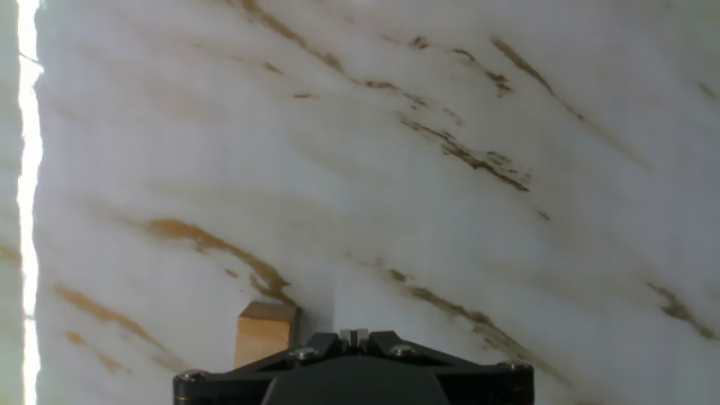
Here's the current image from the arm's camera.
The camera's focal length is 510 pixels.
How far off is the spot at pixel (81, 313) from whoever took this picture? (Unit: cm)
~32.1cm
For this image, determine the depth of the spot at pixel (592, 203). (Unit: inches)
~12.1in
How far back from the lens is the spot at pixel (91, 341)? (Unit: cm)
~32.3cm
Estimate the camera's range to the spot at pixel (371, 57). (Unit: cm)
~30.5cm
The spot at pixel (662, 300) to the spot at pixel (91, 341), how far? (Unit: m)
~0.355m
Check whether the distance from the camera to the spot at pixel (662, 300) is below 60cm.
yes
